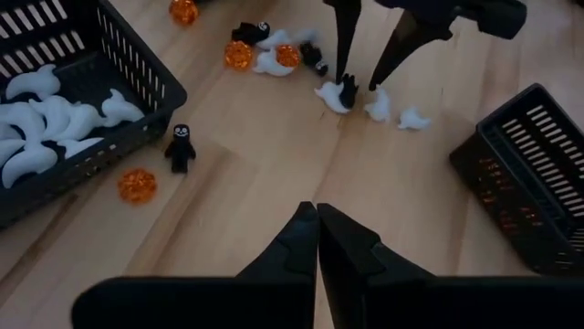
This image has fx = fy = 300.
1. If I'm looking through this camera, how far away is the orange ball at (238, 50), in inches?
About 10.1in
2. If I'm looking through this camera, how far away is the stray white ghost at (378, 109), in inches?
About 11.2in
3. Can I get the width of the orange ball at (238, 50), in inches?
About 0.9in
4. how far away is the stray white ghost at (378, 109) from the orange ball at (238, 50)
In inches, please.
About 5.5in
